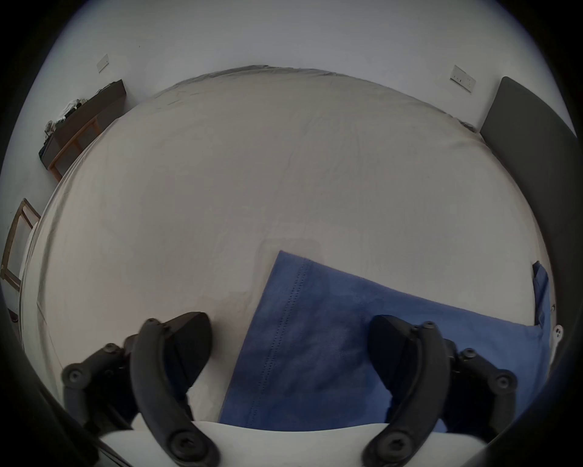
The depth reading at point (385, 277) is 11.2 cm.
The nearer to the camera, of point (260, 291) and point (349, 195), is point (260, 291).
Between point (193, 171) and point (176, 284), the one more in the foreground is point (176, 284).
